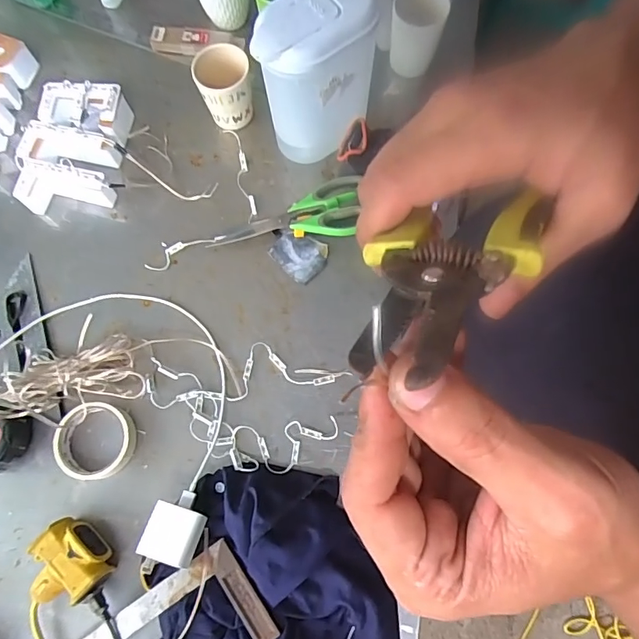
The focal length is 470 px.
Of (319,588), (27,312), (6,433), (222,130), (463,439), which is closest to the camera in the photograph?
(463,439)

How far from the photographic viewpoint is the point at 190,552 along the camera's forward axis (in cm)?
47.9

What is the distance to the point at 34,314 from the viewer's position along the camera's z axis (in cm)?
62.2

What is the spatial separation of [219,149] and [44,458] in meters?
0.476

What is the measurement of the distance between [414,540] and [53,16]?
977mm

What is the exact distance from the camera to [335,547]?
49.8cm

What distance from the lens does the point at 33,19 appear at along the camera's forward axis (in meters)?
0.790

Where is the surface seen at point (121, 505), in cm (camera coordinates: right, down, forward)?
(-23.8, 22.4, 54.7)

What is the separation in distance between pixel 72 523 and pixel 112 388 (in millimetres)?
158

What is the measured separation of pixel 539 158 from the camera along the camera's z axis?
0.594 feet

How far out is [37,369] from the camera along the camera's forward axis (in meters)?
0.563

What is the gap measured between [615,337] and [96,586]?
540mm

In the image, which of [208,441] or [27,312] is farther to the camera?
[27,312]

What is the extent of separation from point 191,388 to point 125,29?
615mm

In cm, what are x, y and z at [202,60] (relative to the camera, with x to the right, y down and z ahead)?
(-15.2, -33.5, 62.6)

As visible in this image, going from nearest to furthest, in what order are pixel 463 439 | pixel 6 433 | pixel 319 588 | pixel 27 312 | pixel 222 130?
pixel 463 439, pixel 319 588, pixel 6 433, pixel 27 312, pixel 222 130

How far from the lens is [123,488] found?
0.554 metres

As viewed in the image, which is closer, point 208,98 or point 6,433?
point 6,433

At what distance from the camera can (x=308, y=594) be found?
1.565 feet

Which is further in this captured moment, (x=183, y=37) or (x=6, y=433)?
(x=183, y=37)

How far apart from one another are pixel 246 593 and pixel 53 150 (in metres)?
0.639

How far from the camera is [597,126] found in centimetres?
18.2

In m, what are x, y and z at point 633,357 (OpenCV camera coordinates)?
(0.146, 0.018, 0.220)
